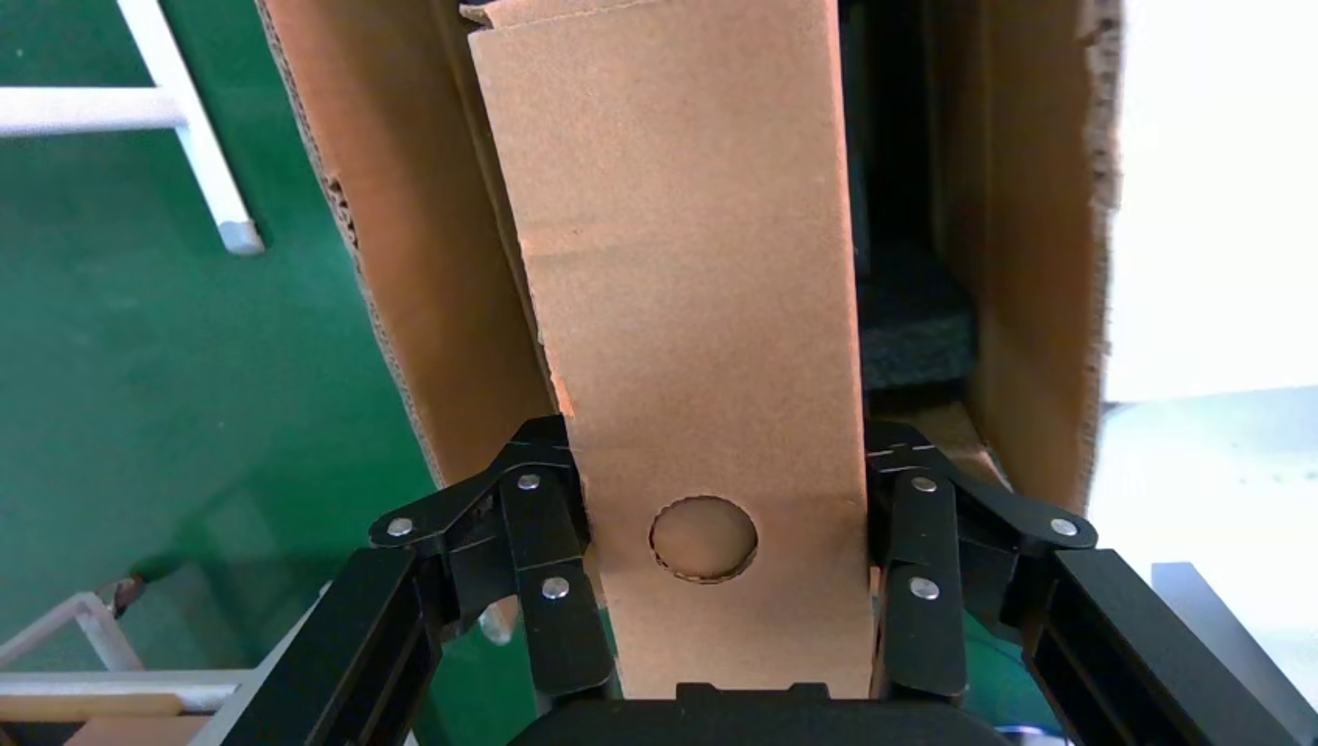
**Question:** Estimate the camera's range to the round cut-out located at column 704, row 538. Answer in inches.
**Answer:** 5.3 inches.

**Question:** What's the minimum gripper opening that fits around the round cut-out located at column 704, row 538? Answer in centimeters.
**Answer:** 2.2 centimeters.

